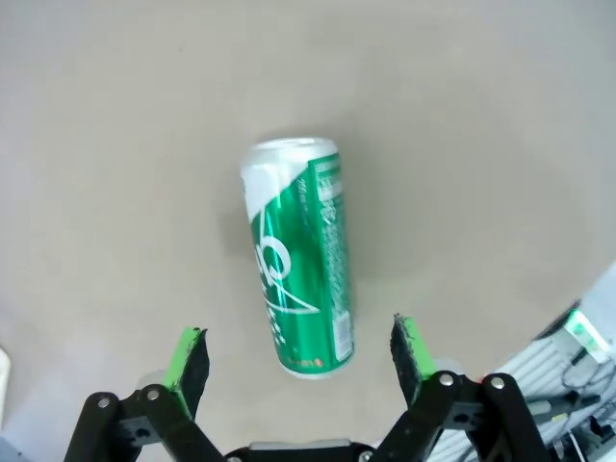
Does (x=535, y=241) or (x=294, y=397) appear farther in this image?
(x=294, y=397)

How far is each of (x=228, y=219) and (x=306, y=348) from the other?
0.314 ft

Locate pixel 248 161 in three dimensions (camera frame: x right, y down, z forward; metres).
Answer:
(-0.029, -0.039, 0.171)

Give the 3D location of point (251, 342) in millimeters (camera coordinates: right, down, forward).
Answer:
(-41, 81, 259)

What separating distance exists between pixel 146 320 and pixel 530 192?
30.7 centimetres

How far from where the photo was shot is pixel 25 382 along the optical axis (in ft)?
1.080

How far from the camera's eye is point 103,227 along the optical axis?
231 mm

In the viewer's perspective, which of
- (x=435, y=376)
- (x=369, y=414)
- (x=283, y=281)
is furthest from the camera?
(x=369, y=414)

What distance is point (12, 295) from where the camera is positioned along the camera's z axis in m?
0.269

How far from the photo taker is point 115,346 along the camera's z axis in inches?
10.85

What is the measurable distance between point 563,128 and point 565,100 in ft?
0.065

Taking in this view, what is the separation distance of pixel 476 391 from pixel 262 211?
0.125m

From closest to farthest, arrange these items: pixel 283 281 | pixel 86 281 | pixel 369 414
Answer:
pixel 283 281, pixel 86 281, pixel 369 414

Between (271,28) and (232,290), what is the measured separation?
0.577ft

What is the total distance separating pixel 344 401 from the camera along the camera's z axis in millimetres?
279

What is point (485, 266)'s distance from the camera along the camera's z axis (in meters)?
0.222

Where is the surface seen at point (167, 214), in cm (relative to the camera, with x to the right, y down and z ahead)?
(-9.4, -1.6, 22.3)

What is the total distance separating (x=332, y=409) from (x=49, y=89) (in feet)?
1.162

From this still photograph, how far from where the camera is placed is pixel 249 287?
0.240m

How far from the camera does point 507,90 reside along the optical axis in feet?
0.580

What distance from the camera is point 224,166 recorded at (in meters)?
0.209

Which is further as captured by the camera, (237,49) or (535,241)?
(535,241)

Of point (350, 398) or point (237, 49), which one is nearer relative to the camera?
point (237, 49)
